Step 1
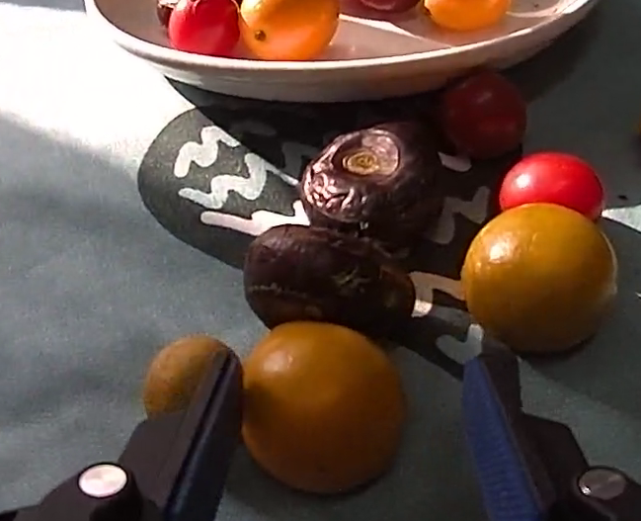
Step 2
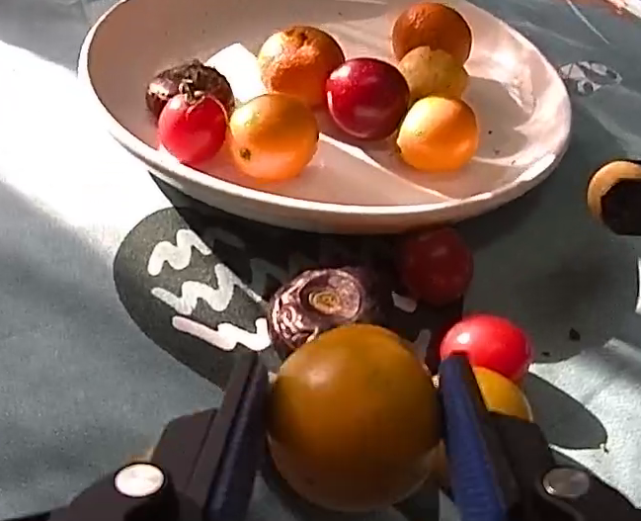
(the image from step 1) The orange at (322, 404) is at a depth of 124 mm.
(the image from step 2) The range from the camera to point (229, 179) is 252 mm.
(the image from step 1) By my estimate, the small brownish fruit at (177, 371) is 138 mm from the camera.
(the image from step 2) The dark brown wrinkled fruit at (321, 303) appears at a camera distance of 207 mm.
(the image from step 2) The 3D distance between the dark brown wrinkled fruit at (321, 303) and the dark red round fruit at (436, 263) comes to 48 mm.
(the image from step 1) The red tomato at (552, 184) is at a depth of 162 mm.
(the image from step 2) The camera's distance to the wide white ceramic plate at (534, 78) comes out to 325 mm.
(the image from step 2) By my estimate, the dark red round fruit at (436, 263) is 224 mm from the camera.
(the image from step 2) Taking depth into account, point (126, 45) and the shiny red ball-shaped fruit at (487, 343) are 241 mm apart.
